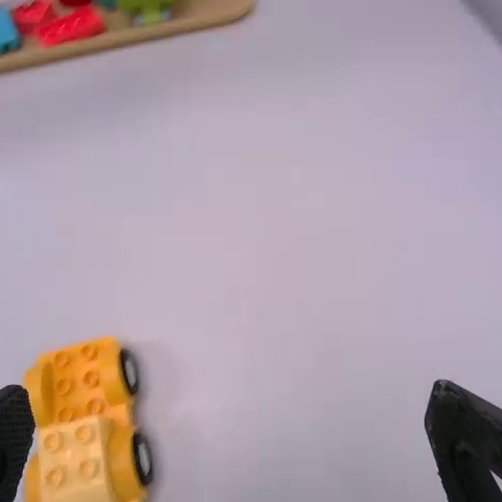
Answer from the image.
required lateral move for the small orange-yellow plastic block at x=73, y=454: Left.
EE-frame vertical error the small orange-yellow plastic block at x=73, y=454: Down by 9.9 centimetres.
